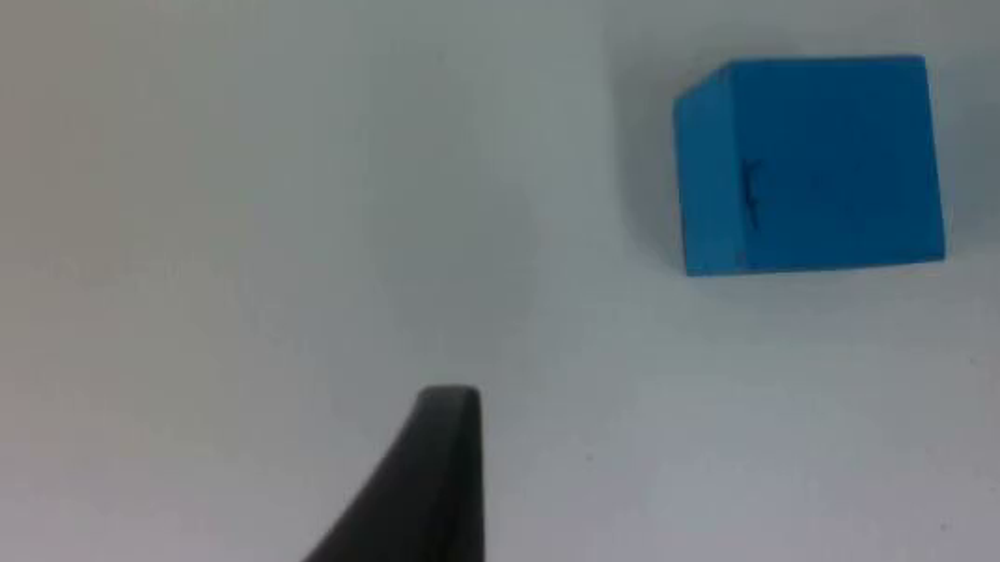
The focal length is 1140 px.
Input: What's the actual width across the blue cube, in centimeters? Reply in plain English.
Output: roughly 6.6 cm
